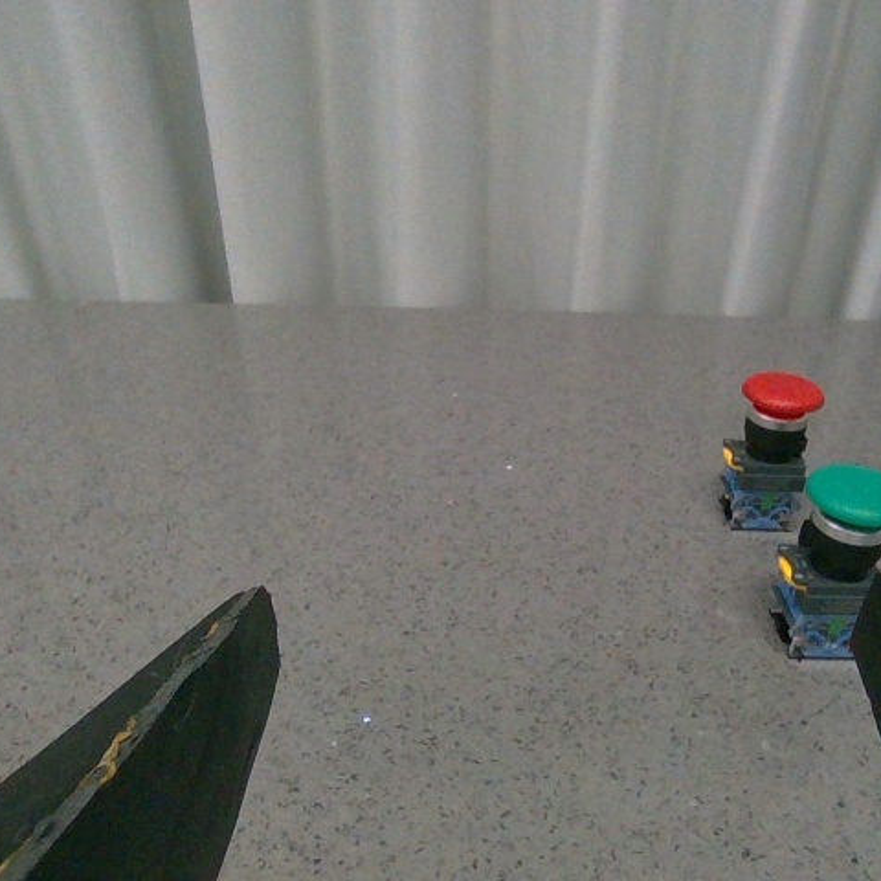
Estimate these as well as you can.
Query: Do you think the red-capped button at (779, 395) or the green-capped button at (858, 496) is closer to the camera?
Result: The green-capped button
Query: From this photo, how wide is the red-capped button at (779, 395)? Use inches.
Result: About 1.4 in
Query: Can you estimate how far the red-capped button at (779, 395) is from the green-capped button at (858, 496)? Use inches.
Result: About 3.6 in
